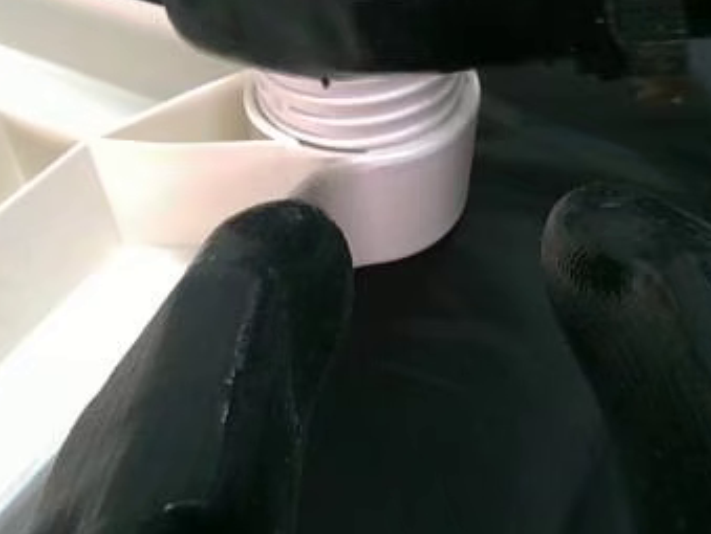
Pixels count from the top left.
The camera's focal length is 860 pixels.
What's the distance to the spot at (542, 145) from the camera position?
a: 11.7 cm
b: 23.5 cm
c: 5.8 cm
b
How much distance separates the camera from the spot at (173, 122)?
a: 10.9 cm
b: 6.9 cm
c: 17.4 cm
c
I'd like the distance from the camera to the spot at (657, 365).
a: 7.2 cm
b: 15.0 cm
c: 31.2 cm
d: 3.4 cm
a
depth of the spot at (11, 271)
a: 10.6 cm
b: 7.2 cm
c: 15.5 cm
c
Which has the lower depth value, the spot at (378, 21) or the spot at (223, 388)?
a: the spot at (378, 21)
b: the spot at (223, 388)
b
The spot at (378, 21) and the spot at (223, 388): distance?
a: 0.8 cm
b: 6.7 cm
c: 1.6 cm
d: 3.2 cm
b
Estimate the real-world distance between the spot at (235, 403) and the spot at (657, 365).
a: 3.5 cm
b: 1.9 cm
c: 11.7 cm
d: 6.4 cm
a
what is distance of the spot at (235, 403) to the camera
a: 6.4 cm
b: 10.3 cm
a
